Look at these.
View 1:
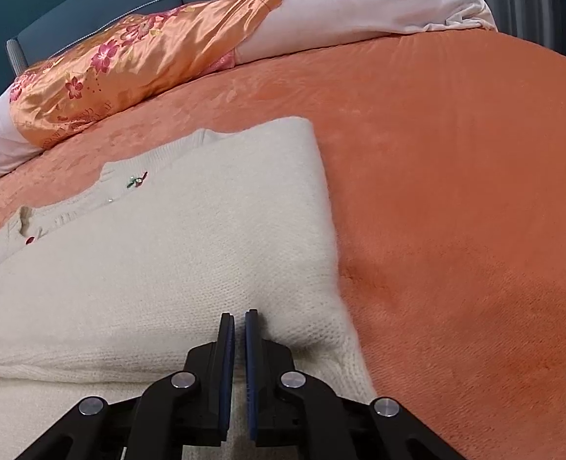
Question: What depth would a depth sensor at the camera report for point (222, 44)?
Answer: 51.5 centimeters

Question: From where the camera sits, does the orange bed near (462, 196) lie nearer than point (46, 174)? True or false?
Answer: True

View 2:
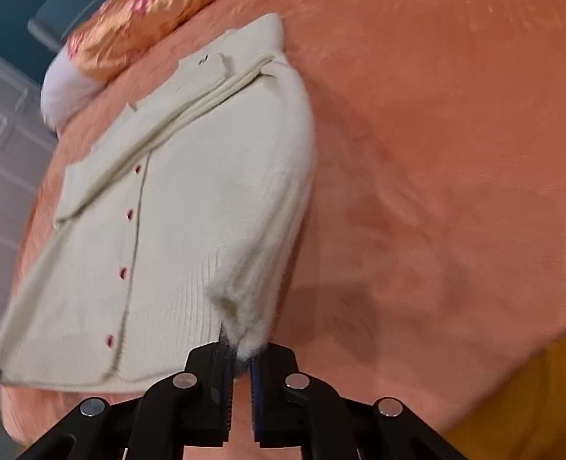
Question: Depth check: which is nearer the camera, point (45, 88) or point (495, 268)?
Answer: Point (495, 268)

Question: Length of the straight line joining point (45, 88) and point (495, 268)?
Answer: 133.6 centimeters

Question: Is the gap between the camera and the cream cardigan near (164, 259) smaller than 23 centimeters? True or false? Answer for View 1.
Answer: True

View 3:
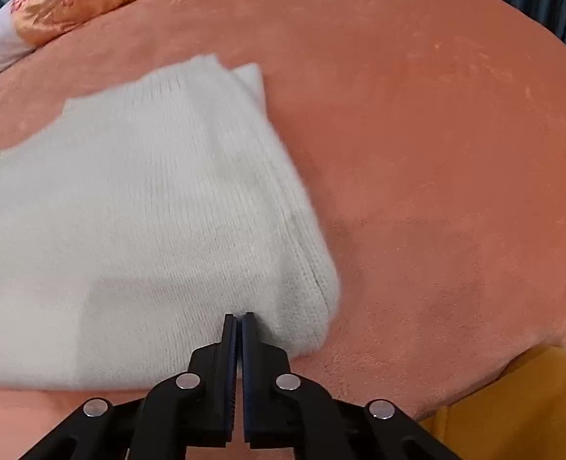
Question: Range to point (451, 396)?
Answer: 11.5 centimeters

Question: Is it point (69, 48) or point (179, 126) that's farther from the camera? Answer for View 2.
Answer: Point (69, 48)

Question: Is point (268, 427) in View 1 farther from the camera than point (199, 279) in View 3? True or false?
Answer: False

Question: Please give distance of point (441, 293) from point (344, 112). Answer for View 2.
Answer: 16.4 centimeters

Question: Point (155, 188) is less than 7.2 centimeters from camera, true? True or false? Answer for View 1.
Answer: False

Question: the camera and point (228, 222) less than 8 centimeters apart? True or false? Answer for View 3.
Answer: False

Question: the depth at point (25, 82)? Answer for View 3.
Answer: 41.4 centimeters

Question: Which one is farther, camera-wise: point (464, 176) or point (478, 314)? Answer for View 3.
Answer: Point (464, 176)

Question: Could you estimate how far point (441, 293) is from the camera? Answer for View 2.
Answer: 14.9 centimeters

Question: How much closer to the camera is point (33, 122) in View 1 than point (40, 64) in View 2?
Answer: 76.8 centimeters

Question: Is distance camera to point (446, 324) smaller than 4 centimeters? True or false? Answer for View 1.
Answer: False

